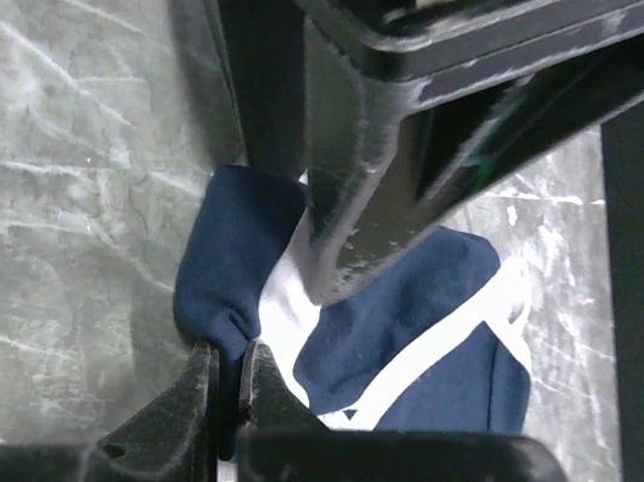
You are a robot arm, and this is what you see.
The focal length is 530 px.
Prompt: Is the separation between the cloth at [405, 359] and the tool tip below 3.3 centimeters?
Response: no

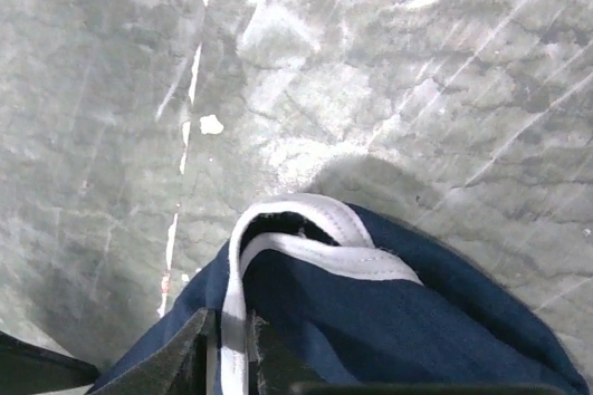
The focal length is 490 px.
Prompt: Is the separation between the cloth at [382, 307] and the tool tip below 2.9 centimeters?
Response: no

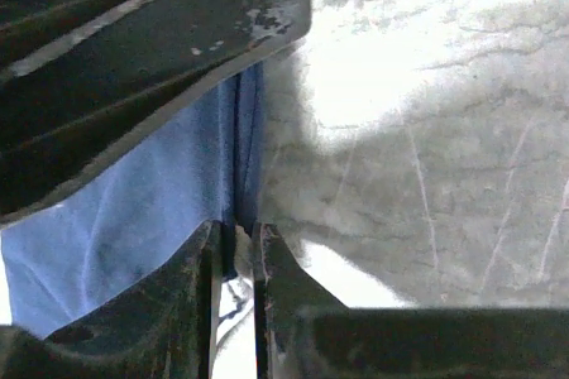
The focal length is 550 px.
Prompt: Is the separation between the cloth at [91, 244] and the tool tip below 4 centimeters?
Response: no

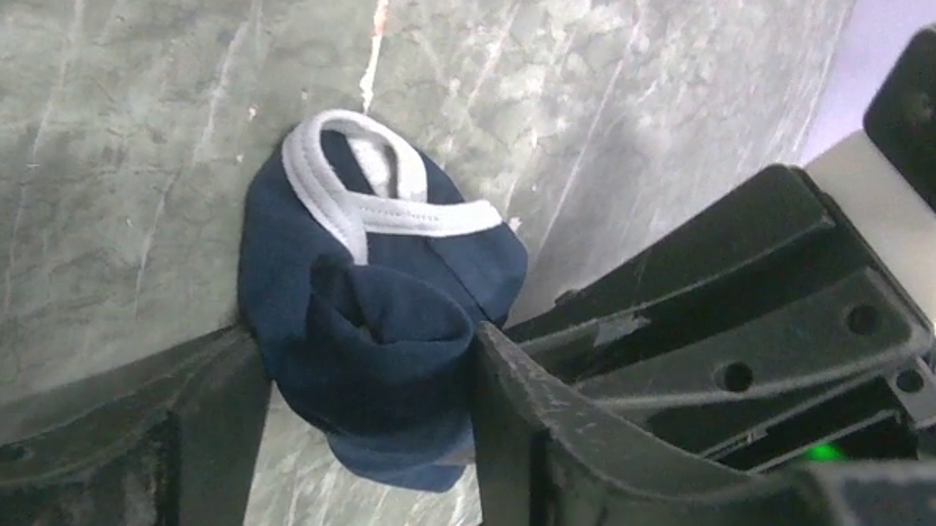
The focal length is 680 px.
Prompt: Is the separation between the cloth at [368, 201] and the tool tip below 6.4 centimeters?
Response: yes

